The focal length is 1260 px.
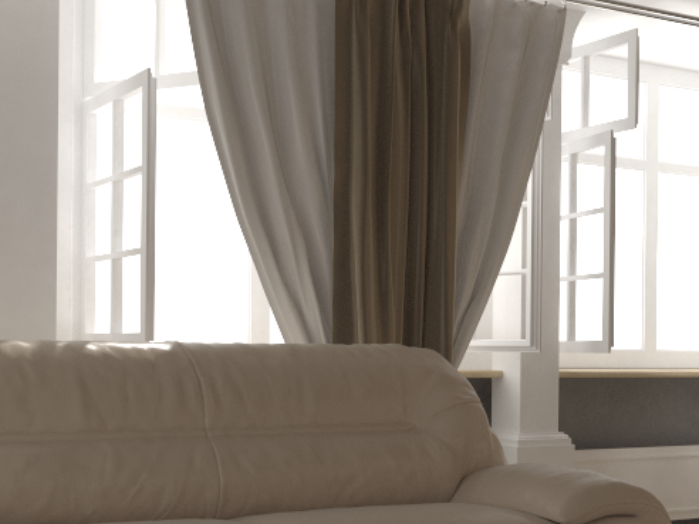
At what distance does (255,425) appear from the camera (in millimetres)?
3303

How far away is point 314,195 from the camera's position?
429 cm

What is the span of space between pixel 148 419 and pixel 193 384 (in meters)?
0.16

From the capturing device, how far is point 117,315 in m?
4.45

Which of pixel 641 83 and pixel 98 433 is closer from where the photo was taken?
pixel 98 433

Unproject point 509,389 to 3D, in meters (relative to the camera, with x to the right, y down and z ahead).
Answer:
(0.66, 0.53, 5.19)

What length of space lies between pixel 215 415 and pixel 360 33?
1622mm

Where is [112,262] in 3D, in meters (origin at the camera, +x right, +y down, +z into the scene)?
(-0.82, 0.00, 4.44)

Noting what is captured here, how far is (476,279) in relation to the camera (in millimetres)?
4652

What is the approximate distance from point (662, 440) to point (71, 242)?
9.83ft

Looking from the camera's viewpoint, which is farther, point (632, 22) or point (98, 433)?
point (632, 22)

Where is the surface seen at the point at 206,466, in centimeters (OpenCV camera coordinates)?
(-36, 51, 314)

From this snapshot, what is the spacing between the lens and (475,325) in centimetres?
461

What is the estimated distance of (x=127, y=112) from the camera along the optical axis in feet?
16.0

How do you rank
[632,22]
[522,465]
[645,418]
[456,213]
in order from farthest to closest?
[645,418]
[632,22]
[456,213]
[522,465]

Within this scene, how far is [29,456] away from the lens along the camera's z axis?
116 inches

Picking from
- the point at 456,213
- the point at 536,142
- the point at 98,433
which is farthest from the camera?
the point at 536,142

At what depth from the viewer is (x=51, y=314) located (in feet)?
13.8

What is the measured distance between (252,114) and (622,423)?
2.61 meters

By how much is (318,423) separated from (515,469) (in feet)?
1.81

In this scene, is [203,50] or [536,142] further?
[536,142]

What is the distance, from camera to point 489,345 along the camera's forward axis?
16.7 ft

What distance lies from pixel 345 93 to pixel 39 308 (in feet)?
4.10
